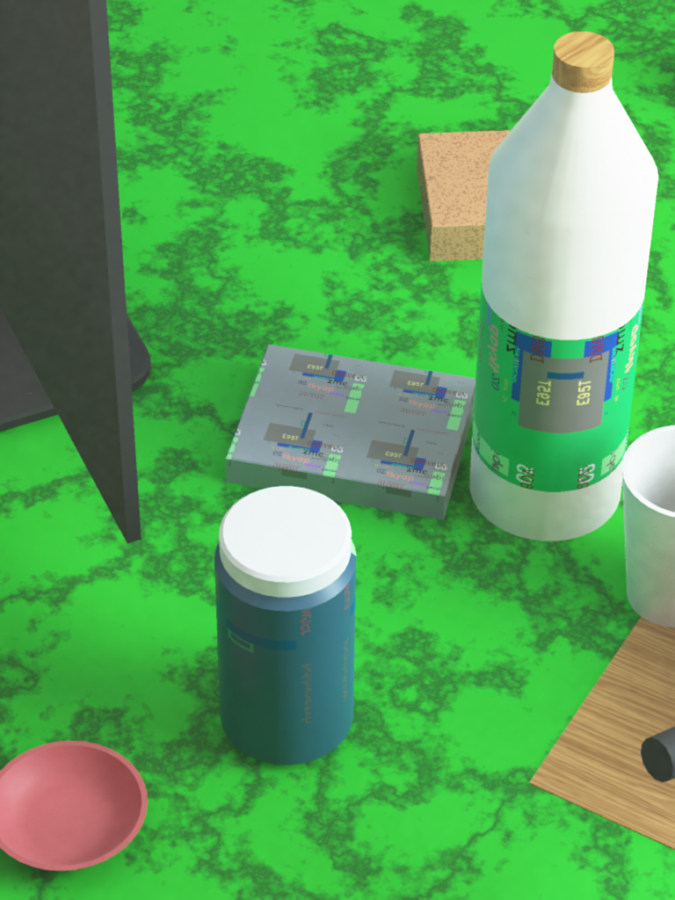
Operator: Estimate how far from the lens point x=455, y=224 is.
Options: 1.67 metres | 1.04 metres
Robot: 1.67 metres
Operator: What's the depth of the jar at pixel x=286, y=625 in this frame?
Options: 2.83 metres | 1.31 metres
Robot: 1.31 metres
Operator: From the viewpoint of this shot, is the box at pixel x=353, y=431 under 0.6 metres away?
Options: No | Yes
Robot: No
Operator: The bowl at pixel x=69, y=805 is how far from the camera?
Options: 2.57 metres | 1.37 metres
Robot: 1.37 metres
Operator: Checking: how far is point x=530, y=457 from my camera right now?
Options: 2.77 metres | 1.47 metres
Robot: 1.47 metres
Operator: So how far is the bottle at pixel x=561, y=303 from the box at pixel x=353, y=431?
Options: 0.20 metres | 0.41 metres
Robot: 0.20 metres
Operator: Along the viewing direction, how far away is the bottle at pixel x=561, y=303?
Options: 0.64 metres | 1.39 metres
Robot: 1.39 metres
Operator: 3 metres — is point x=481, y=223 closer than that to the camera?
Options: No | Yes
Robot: Yes
